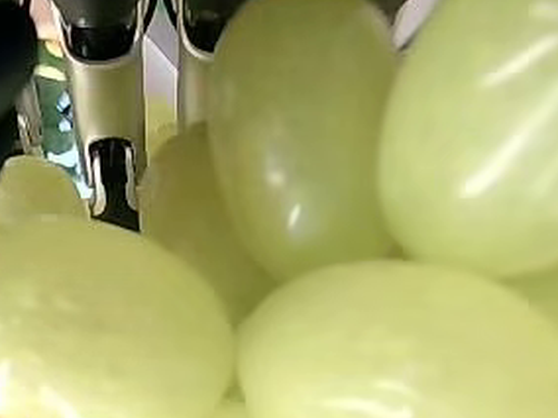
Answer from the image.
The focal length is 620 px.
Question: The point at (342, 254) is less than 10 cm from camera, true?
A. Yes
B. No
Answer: A

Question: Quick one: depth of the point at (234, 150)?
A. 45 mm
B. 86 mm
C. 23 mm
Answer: B

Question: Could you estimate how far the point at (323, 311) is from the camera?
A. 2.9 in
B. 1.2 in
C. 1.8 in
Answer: A

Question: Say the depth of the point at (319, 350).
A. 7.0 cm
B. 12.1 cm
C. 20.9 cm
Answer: A

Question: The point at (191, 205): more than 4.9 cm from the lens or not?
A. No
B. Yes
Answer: B

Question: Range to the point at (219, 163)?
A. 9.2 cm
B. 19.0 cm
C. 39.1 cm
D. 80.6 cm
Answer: A

